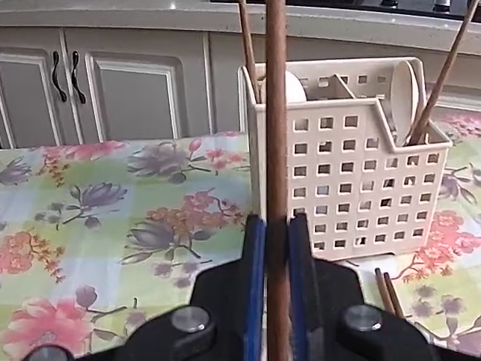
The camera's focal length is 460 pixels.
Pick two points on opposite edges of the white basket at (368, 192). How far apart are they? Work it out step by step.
True size ≈ 16.0 cm
Edges: (367, 59), (370, 255)
Size in the image = √((370 - 367)² + (255 - 59)²) = 196 px
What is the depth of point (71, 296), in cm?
32.1
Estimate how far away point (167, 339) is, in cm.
6.9
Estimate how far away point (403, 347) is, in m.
0.067
